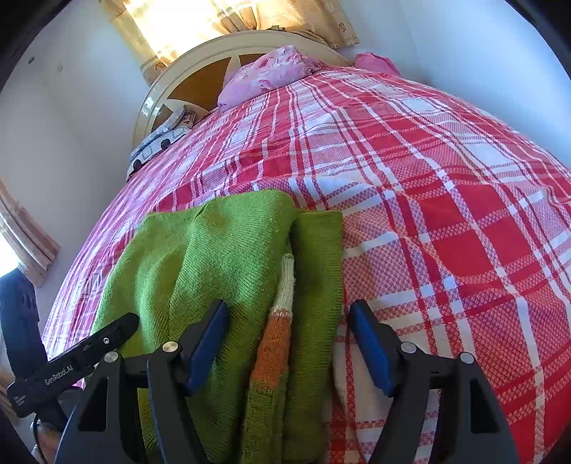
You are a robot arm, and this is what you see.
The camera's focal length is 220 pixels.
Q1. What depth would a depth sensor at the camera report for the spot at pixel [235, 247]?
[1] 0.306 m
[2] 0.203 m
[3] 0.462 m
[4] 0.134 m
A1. 4

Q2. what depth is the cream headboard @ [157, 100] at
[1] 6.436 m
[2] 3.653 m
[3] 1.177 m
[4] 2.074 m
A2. 3

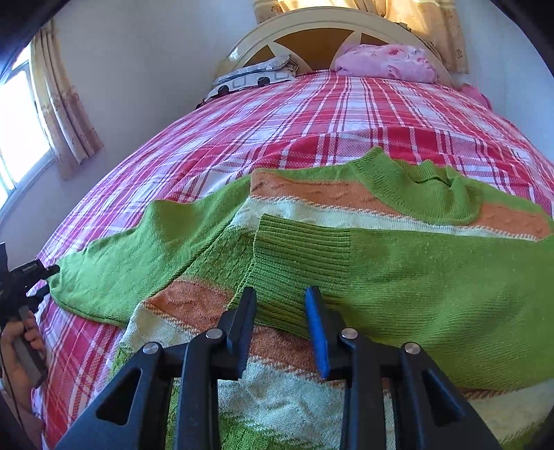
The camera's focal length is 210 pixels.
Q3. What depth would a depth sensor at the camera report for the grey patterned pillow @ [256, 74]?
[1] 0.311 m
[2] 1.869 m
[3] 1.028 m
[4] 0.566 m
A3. 3

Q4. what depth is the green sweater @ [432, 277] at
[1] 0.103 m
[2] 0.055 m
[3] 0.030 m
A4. 1

